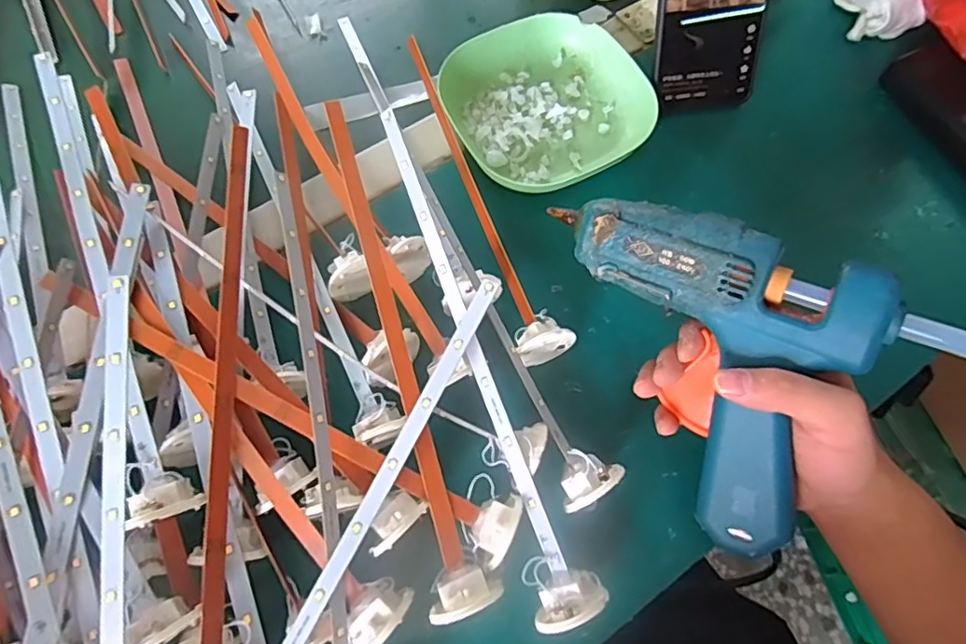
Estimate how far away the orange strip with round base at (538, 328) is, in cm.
40.2
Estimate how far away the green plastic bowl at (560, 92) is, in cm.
43.4
